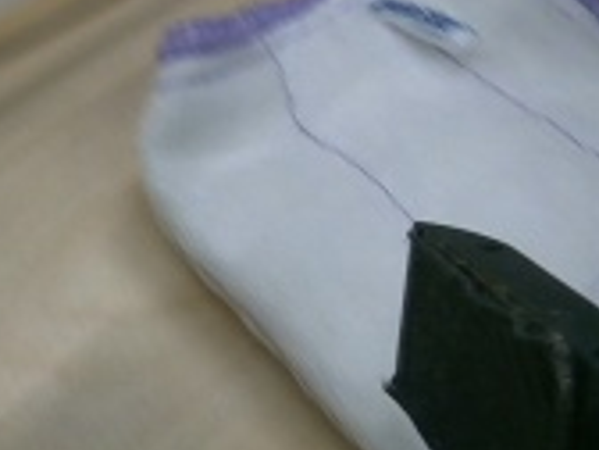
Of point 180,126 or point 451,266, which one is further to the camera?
point 180,126

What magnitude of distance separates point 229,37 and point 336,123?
0.103 ft

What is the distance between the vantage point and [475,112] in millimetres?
192

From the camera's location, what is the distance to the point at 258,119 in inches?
6.71

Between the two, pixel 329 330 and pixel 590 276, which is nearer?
pixel 329 330

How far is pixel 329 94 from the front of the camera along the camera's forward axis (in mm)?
180

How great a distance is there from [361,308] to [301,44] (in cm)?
6.6

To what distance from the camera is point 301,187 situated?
0.539 ft

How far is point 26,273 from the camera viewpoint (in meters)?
0.140

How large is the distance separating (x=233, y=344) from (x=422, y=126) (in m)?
0.070

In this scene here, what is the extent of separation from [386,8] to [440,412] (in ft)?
0.419

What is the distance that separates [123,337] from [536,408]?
0.266 feet

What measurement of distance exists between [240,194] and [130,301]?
0.108 ft

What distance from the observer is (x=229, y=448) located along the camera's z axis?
0.134 meters

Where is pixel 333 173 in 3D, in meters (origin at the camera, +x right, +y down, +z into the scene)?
(0.006, -0.011, 0.169)

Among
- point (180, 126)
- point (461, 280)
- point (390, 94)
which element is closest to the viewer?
point (461, 280)

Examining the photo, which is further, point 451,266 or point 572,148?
point 572,148

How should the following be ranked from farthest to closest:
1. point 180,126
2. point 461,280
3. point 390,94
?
point 390,94
point 180,126
point 461,280

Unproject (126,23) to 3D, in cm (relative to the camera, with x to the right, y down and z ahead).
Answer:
(-4.1, -4.8, 18.1)

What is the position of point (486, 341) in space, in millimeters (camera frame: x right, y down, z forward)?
(18, 12, 85)

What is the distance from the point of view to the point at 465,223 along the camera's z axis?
17.3cm

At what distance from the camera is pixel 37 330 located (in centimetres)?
13.4

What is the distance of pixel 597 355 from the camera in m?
0.076
